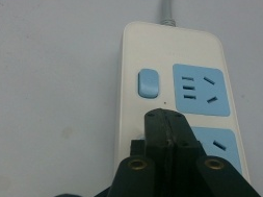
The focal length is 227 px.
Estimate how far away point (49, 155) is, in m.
0.132
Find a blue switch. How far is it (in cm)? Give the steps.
Location: (148, 82)
Opposite edges: (138, 84), (158, 84)
Size in the image = 158 - 138 = 20 px
Physical size: about 1.1 cm
Distance = focal length * physical size / size in the image = 227 * 1.1 / 20 = 12.5 cm
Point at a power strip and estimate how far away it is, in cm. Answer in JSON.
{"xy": [173, 95], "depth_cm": 13.2}
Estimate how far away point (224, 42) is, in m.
0.205
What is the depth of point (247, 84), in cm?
18.9
